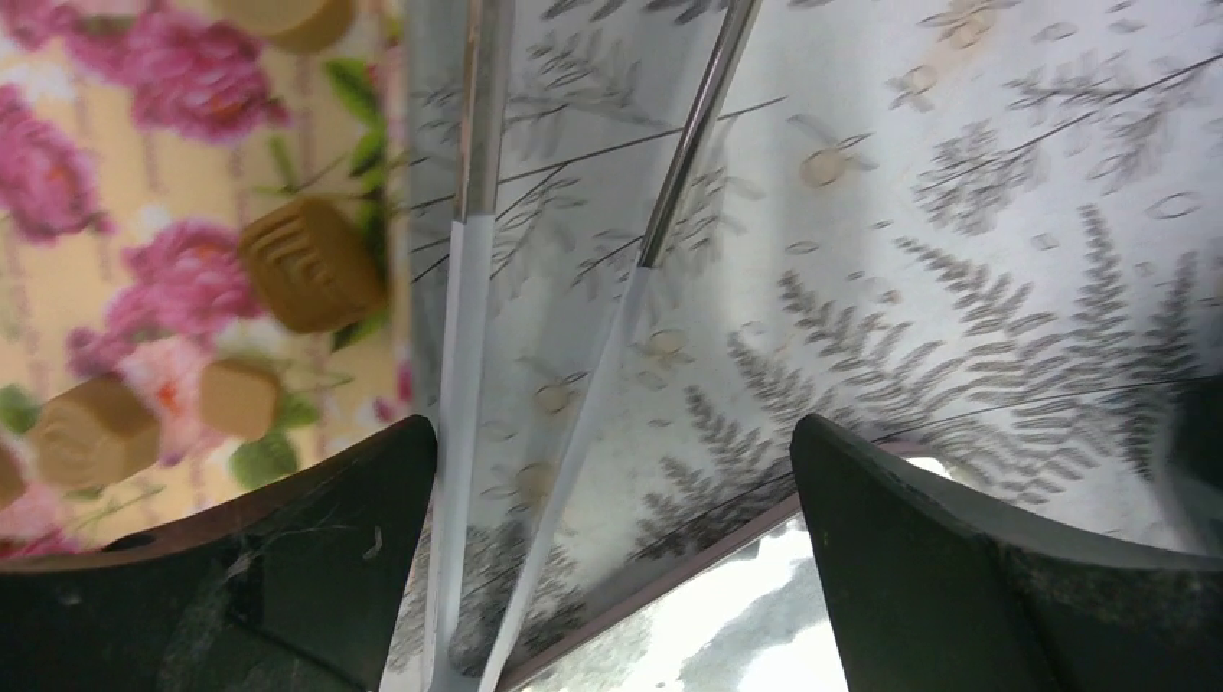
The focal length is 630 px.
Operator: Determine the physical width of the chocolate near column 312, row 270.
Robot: Roughly 2.5 cm
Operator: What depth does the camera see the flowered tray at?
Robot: Roughly 14.4 cm
